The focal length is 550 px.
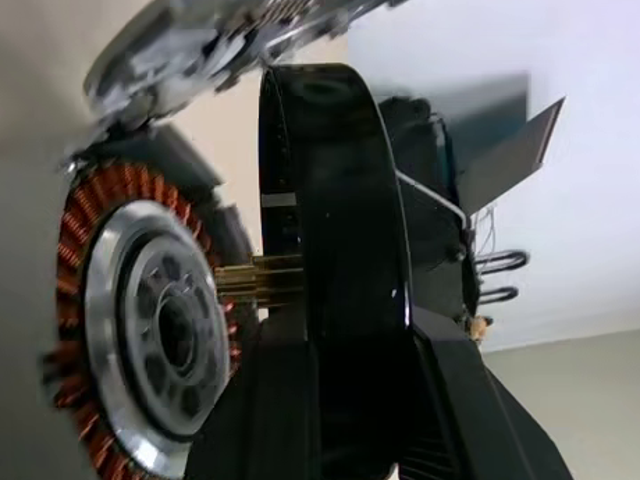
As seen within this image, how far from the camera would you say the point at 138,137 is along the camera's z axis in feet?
0.38

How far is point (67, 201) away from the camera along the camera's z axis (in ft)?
0.31

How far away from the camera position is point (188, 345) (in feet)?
0.41

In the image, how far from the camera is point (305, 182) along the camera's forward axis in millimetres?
80

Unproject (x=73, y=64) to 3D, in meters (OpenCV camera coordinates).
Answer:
(-0.063, -0.045, 0.140)

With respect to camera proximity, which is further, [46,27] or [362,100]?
[46,27]

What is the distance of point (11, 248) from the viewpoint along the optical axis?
83 millimetres

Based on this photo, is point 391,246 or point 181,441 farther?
point 181,441

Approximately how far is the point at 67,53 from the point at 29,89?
0.070 feet

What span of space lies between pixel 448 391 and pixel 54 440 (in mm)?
58

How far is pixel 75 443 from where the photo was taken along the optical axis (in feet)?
0.26

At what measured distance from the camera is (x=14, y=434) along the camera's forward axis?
79 mm

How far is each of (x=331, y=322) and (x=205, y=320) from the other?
0.07m

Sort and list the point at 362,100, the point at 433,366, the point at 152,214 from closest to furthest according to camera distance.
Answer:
the point at 433,366 < the point at 362,100 < the point at 152,214

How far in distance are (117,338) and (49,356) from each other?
0.060ft

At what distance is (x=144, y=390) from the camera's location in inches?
3.92

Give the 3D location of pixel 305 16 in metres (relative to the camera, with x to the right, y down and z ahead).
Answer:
(-0.003, -0.046, 0.115)

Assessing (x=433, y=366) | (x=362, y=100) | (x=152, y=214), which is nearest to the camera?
(x=433, y=366)

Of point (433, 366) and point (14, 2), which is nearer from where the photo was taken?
point (433, 366)

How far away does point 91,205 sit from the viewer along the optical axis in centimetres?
10.0

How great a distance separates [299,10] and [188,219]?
58 mm

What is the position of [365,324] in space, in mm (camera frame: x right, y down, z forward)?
(6, 11, 74)

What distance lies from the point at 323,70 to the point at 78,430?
0.07 meters
